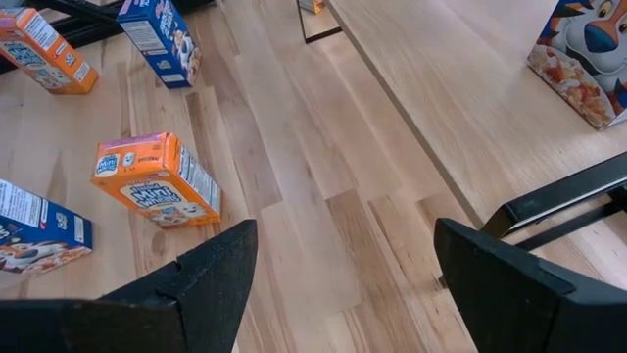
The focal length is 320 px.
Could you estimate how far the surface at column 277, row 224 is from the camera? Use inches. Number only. 14.3
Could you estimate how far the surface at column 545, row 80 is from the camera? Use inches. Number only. 9.0
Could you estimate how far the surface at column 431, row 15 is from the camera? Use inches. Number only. 11.0
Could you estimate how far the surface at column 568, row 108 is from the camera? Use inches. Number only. 8.5
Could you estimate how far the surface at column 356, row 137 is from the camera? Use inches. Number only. 16.0
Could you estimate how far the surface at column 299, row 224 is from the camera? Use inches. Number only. 14.2
